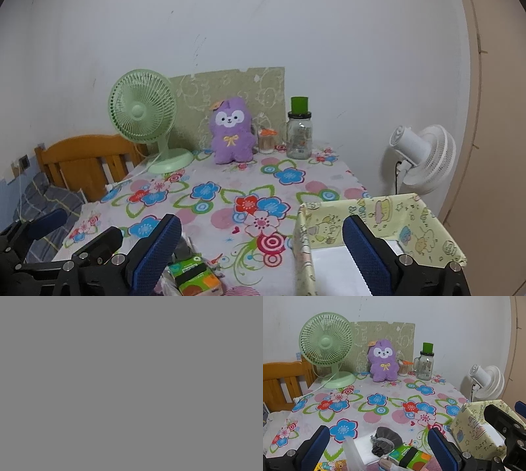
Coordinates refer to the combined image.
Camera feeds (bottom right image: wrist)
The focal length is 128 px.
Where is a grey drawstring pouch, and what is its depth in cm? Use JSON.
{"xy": [385, 438], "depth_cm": 24.2}
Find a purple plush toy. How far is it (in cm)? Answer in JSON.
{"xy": [382, 361], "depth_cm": 57.7}
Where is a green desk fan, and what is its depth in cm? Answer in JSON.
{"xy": [327, 348], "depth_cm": 41.5}
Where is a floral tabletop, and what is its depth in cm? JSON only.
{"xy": [376, 396], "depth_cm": 48.4}
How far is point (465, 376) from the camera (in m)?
0.80
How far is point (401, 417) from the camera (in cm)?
37.2
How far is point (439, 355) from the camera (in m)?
0.71
